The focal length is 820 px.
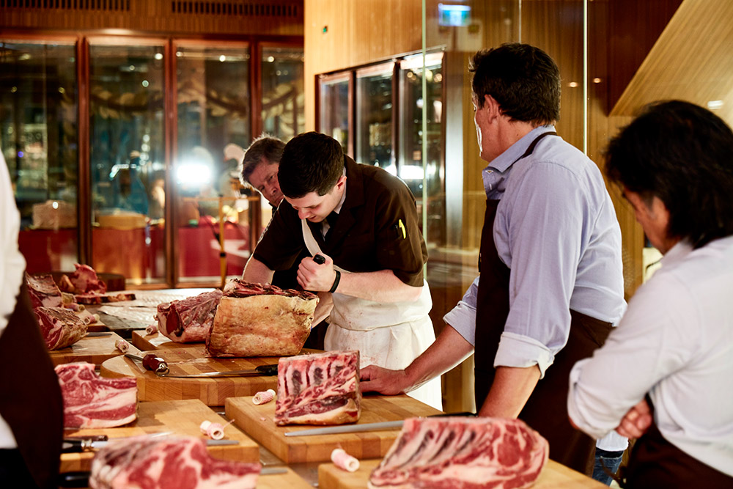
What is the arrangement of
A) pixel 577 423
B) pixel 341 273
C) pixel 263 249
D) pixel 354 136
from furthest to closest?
1. pixel 354 136
2. pixel 263 249
3. pixel 341 273
4. pixel 577 423

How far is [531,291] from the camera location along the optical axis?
1881 mm

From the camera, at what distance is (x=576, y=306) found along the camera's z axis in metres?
2.04

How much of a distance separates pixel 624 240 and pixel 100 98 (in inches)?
309

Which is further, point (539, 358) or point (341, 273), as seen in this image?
point (341, 273)

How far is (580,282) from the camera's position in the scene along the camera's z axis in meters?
2.03

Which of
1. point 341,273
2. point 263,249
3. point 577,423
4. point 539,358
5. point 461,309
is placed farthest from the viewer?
point 263,249

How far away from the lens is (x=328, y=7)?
7797mm

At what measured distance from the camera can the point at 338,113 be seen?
313 inches

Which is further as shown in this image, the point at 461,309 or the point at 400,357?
the point at 400,357

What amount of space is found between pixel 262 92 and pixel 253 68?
13.5 inches

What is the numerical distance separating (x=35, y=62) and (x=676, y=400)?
9877mm

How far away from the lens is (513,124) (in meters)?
2.10

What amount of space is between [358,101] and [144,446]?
6.28 metres

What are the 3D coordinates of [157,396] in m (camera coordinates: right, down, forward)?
(-0.63, 0.46, 2.47)

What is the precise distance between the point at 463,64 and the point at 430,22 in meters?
0.31

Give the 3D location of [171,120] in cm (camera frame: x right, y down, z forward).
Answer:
(-242, -154, 1016)

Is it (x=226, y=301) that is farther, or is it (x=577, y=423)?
(x=226, y=301)

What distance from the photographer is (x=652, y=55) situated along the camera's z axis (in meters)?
3.64

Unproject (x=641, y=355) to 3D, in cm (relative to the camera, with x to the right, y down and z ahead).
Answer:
(46, 19, 138)

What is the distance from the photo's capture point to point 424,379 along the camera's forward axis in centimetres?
239

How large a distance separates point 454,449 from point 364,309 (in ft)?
5.75

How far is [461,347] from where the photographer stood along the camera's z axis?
2385mm
